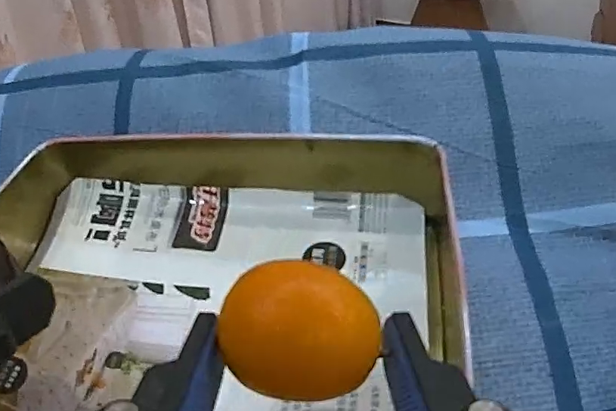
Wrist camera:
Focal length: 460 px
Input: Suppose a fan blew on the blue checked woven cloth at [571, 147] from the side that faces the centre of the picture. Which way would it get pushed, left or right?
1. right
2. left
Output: 1
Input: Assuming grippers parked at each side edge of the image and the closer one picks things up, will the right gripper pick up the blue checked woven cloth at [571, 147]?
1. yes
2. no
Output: 1
